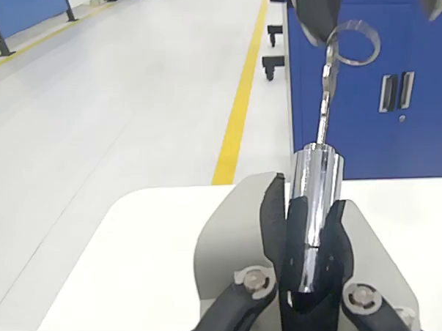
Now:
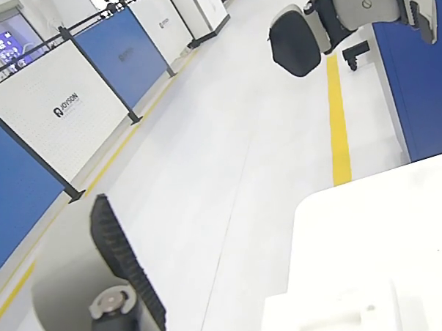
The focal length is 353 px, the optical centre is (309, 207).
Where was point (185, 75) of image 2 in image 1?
[86, 25]
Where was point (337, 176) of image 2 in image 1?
[216, 180]
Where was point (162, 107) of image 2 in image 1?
[44, 48]
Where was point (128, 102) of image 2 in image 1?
[2, 30]
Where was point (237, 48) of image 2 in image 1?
[157, 18]
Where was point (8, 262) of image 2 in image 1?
out of view
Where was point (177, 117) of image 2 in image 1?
[58, 65]
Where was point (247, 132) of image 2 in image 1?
[134, 106]
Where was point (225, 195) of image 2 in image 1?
[79, 169]
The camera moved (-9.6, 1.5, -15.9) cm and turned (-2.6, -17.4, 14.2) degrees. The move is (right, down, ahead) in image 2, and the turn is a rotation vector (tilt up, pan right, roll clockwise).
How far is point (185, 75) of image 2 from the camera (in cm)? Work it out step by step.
Match in image 1: (86, 25)
Lens distortion: too large to triangulate
Depth ≈ 503.5 cm
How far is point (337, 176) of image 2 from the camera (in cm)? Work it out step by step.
Match in image 1: (216, 180)
Lens distortion: small
Without the rotation = (216, 180) rotated by (2.6, 17.4, -14.2) degrees = (319, 175)
Parallax in x = 319 − 337 = -18 px
Pixels from centre = 319 − 309 = 10 px
Depth = (focal length × move right − pixels from centre × move ahead) / parallax = (353 × (-9.6) − 10 × (-15.9)) / (-18) = (-3388.8 − (-159)) / (-18) = -3229.8 / (-18) = 179.4 cm
